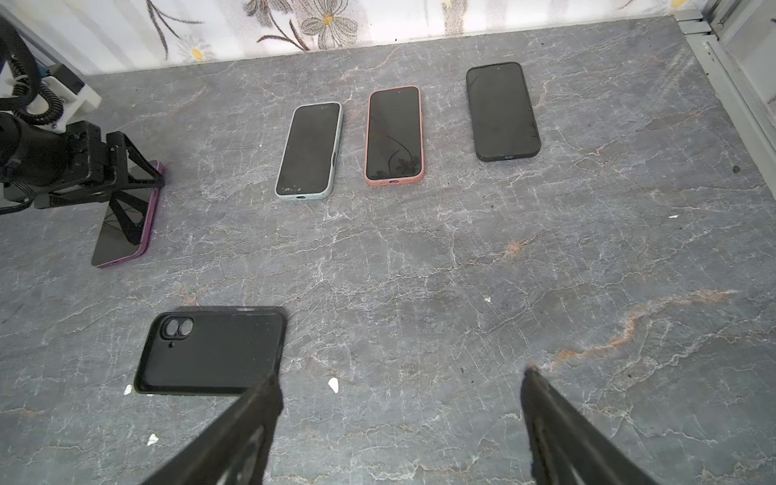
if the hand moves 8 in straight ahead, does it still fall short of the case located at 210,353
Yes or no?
No
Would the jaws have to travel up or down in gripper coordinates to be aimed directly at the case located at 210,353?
down
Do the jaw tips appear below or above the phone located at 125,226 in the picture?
Below
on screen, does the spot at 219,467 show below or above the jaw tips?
Below
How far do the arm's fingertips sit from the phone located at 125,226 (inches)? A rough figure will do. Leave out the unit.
17
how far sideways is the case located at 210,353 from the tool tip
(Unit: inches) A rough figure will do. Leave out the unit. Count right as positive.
-8
